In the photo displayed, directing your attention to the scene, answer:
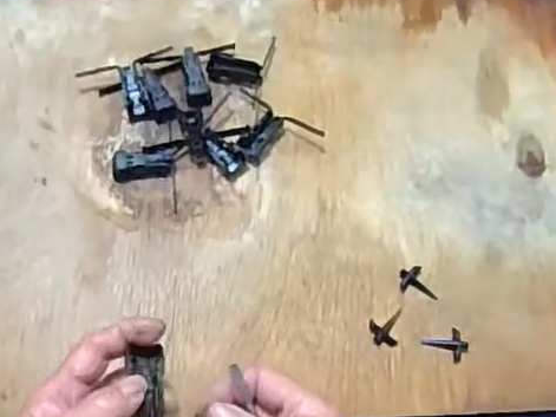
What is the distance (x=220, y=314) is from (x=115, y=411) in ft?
0.555

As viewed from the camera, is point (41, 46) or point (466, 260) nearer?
point (466, 260)

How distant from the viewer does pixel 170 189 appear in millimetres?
564

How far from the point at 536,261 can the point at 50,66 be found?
426 millimetres

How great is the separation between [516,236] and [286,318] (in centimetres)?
19.1

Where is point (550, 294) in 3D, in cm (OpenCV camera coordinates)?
(20.0, 6.4, 55.8)

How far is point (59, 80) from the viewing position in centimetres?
60.3

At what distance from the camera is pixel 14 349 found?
0.492m

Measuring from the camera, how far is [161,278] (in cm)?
53.1

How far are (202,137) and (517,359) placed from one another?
11.26 inches

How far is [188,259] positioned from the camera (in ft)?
1.771

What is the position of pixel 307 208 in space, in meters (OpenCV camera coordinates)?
(0.022, 0.000, 0.571)

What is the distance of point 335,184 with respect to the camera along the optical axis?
0.581 metres

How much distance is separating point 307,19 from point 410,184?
184 millimetres

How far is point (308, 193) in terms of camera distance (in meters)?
0.577

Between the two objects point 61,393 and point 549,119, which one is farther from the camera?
point 549,119

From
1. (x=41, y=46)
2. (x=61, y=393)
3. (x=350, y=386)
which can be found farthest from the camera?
(x=41, y=46)

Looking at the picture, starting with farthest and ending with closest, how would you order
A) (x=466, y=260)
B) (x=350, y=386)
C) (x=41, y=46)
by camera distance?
1. (x=41, y=46)
2. (x=466, y=260)
3. (x=350, y=386)

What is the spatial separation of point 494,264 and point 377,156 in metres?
0.122

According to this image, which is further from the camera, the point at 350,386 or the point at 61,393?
the point at 350,386

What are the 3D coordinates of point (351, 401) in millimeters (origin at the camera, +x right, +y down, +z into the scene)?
(49, 132, 504)

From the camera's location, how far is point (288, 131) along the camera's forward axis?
1.954ft

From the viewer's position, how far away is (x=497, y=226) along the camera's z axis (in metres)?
0.578
